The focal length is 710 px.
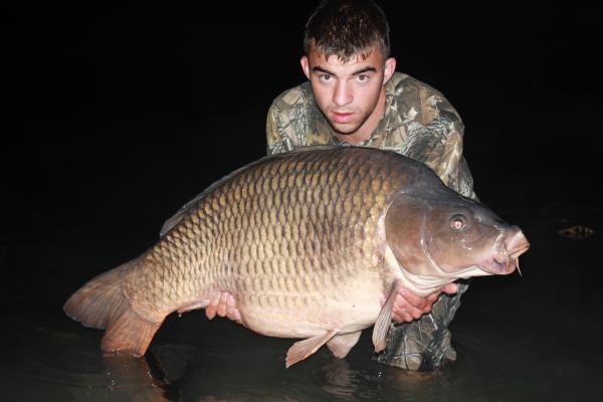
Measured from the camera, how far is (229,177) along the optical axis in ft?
8.26

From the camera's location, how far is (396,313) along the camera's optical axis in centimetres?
251

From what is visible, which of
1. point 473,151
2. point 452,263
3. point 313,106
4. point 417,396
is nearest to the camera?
point 452,263

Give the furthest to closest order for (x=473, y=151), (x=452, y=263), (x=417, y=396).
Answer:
(x=473, y=151), (x=417, y=396), (x=452, y=263)

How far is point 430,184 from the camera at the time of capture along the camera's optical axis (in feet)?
7.44

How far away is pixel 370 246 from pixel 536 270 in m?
2.08

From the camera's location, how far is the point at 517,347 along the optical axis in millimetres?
3010

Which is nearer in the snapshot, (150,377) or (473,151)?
(150,377)

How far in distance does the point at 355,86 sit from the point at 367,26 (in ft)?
0.78

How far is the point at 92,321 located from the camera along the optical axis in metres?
2.62

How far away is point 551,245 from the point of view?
443 cm

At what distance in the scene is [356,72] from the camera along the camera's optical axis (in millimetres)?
2688

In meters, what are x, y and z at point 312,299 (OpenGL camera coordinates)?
(0.03, -0.33, -2.32)

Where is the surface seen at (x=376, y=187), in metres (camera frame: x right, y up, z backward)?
(0.24, 0.04, -2.26)

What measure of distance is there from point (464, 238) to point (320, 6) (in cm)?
131

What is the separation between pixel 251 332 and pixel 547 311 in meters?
1.43

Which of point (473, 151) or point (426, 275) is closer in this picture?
point (426, 275)

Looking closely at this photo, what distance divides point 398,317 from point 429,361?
1.32 feet

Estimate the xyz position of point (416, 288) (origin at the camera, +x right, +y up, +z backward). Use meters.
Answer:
(0.37, -0.29, -2.30)

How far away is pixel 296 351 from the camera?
2.46m

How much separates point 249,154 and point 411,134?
372 cm

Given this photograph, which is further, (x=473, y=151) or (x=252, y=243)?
(x=473, y=151)

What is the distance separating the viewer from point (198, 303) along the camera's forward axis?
8.38 feet
